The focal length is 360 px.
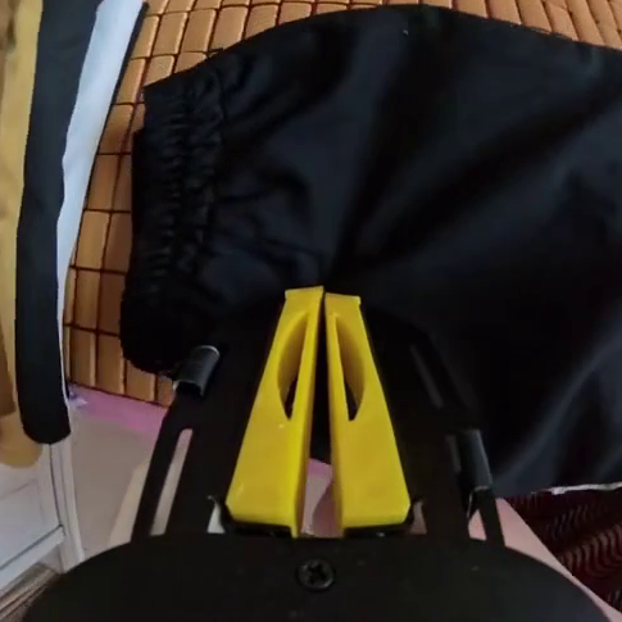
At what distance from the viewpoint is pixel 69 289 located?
0.236m

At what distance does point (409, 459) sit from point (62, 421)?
240 millimetres

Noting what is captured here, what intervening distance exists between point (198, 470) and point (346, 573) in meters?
0.036

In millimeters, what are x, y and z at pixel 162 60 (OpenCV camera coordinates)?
(-118, -191, 225)

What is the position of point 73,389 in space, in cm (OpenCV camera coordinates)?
(-18.5, 6.3, 24.4)

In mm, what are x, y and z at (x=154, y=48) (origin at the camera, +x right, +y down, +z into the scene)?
(-129, -207, 226)

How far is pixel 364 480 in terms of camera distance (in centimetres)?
6.7

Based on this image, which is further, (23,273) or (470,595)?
(23,273)

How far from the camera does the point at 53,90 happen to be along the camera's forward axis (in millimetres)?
148

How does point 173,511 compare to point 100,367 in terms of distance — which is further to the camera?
point 100,367

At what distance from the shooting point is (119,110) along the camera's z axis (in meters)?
0.229

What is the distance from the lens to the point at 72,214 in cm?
21.4

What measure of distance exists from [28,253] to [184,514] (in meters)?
0.190

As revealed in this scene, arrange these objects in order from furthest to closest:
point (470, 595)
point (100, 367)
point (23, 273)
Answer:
point (100, 367), point (23, 273), point (470, 595)

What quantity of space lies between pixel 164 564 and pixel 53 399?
212mm

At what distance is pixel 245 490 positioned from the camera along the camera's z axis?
65mm

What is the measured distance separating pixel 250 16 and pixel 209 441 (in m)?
0.289

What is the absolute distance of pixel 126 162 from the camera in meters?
0.229

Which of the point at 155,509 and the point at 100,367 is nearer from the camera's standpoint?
the point at 155,509

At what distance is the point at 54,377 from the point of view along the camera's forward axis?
19.9cm

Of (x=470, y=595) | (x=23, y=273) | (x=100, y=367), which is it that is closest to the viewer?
(x=470, y=595)

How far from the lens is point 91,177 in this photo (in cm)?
23.3

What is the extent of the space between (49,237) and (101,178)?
7.7cm
